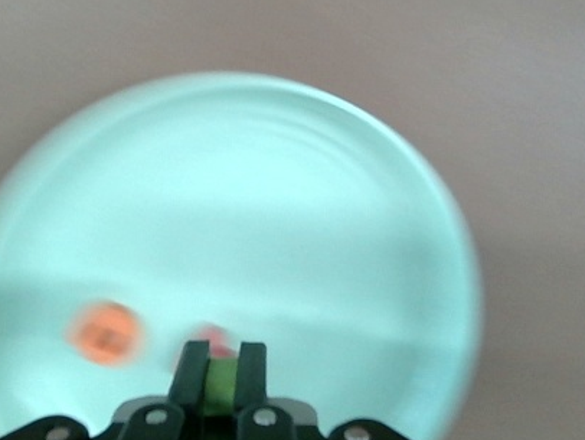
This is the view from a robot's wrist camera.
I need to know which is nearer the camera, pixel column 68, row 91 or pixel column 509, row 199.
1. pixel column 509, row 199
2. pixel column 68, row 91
2
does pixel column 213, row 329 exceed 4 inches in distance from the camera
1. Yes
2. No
1
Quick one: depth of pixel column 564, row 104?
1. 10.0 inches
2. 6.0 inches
1
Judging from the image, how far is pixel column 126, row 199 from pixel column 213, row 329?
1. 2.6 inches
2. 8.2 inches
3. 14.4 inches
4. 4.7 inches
1
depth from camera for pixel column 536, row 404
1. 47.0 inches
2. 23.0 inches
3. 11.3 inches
3
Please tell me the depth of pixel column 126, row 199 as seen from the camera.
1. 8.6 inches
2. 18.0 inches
1
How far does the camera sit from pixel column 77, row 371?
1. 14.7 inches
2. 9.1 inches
2
